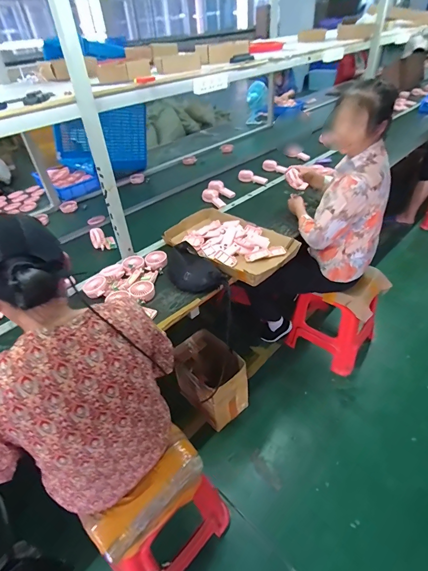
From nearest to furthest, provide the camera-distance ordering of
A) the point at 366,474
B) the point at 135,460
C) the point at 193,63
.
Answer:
the point at 135,460, the point at 193,63, the point at 366,474

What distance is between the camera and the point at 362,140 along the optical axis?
3.375 feet

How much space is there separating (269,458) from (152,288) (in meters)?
0.90

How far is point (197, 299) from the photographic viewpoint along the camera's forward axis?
44.17 inches

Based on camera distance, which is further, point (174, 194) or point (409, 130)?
point (409, 130)

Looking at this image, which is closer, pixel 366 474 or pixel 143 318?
pixel 143 318

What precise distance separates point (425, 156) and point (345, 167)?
132.4cm

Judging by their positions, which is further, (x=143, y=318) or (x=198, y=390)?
(x=198, y=390)

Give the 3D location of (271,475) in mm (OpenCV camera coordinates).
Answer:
(237, 785, 1345)

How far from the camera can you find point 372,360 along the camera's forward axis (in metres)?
1.59

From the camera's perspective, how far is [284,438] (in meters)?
1.48

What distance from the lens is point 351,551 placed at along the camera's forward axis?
1.13 metres

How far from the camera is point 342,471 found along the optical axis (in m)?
1.31

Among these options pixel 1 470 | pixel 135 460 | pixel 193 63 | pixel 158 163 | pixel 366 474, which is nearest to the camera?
pixel 1 470

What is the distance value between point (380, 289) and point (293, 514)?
993mm

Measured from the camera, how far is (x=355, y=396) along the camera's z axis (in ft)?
4.97

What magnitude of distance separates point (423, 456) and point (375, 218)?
977mm

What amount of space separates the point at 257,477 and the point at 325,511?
273mm

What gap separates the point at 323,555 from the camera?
45.15 inches

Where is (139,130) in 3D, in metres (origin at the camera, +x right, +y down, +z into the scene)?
(-0.409, -0.849, 1.777)

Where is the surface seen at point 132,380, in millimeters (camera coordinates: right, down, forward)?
(-170, 198, 677)

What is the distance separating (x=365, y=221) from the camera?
1181 mm

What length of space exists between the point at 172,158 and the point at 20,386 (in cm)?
181.4
